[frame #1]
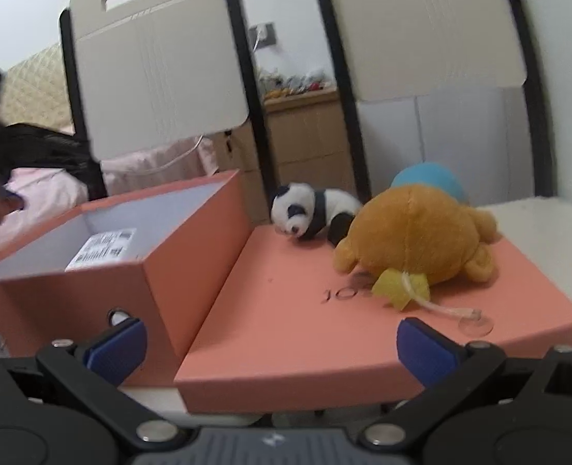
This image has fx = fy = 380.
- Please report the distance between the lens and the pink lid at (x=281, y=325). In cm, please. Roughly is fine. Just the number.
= 30
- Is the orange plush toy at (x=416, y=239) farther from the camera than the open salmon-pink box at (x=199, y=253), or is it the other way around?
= open salmon-pink box
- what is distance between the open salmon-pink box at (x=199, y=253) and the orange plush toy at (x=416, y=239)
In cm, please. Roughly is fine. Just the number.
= 19
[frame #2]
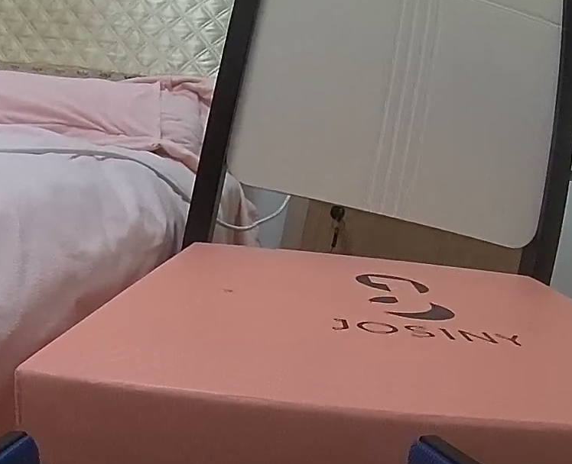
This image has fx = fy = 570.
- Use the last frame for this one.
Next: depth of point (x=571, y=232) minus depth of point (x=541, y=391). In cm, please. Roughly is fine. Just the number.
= 115
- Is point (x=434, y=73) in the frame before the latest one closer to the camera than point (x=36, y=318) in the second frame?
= No
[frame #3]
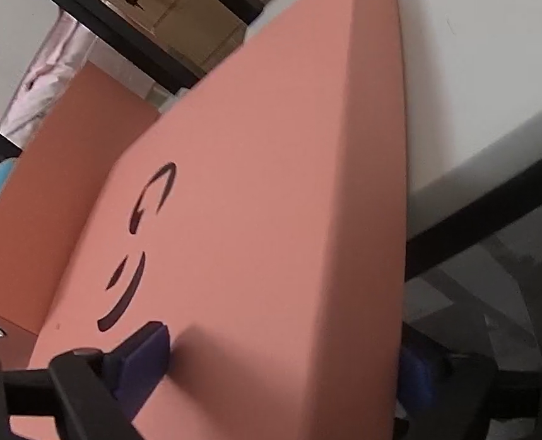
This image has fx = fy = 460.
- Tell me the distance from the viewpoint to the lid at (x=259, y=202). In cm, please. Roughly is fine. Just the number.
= 16
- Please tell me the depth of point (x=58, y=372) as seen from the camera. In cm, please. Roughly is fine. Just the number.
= 9
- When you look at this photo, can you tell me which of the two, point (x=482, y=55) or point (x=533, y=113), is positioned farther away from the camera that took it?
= point (x=482, y=55)
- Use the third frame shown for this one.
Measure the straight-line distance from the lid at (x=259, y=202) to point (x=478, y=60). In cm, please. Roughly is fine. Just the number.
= 11
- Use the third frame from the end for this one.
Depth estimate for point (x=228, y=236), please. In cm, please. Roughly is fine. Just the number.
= 44
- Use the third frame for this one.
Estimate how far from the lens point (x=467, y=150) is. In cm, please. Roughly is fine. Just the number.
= 16
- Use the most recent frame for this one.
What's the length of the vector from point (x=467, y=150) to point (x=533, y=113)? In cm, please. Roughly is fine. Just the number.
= 3
